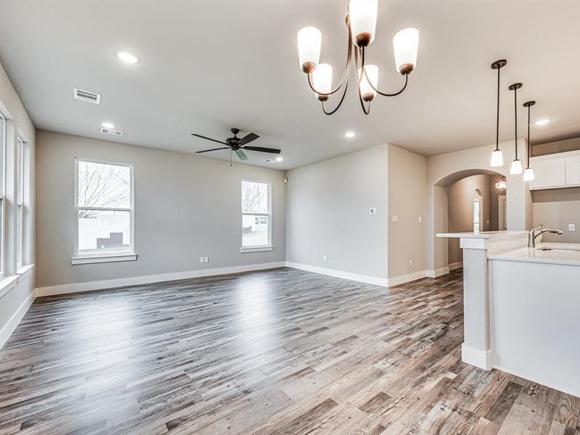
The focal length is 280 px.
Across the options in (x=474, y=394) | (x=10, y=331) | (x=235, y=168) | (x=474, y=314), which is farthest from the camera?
(x=235, y=168)

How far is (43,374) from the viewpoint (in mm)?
2306

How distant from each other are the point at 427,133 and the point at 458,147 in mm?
1309

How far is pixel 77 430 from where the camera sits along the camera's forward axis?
65.5 inches

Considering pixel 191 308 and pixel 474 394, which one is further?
pixel 191 308

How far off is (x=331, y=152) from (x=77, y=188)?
4.87 m

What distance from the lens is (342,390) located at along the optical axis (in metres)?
1.99

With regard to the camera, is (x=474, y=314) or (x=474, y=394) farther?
(x=474, y=314)

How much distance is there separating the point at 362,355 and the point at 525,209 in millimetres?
4423

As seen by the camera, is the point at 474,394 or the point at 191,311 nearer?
the point at 474,394

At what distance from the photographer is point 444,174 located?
5.82m

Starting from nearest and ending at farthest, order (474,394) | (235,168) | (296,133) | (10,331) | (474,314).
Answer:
(474,394) → (474,314) → (10,331) → (296,133) → (235,168)

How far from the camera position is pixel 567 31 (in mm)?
2124

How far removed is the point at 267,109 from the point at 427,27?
2.11m

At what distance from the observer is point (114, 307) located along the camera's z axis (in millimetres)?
4102

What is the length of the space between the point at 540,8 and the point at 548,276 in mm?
1958

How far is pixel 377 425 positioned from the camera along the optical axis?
1643 mm

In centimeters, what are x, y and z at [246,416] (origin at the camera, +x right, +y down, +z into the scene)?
(-27, 126, 175)

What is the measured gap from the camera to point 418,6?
6.30 feet

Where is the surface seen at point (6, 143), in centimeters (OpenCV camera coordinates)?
(-330, -87, 334)

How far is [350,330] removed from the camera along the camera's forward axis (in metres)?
3.11

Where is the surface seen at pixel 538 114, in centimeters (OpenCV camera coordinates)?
(348, -144, 374)

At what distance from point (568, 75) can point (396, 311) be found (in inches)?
128
